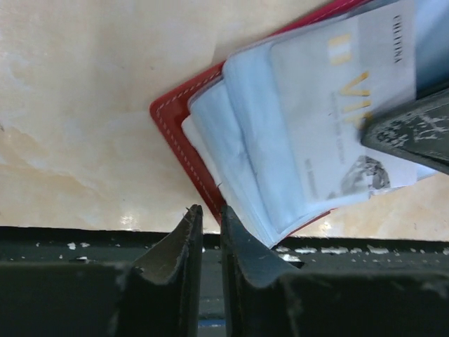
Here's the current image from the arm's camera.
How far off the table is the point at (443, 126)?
It's 0.032 meters up.
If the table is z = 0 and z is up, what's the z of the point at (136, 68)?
Its height is 0.000 meters.
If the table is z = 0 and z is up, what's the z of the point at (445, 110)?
Its height is 0.032 meters.
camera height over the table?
It's 0.131 meters up.
